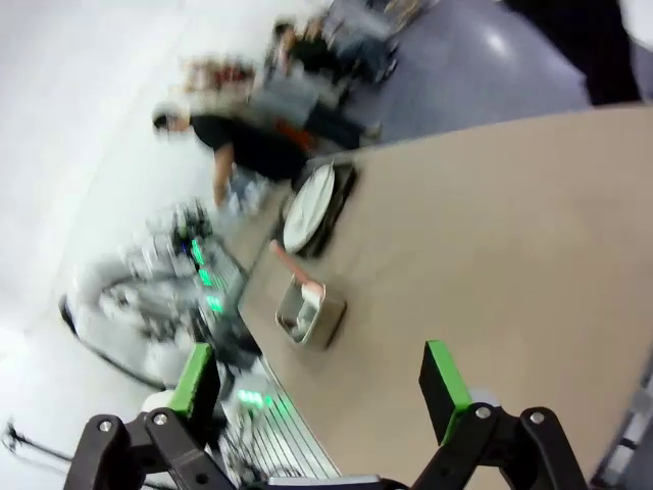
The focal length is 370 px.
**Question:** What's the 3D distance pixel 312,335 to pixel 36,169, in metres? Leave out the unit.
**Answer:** 4.58

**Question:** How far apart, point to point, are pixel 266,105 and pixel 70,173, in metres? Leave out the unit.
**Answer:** 2.73

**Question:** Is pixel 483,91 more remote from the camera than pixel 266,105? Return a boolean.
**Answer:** false

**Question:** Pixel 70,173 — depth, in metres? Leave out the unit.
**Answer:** 3.61

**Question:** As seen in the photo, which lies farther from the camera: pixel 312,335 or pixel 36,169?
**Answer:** pixel 36,169

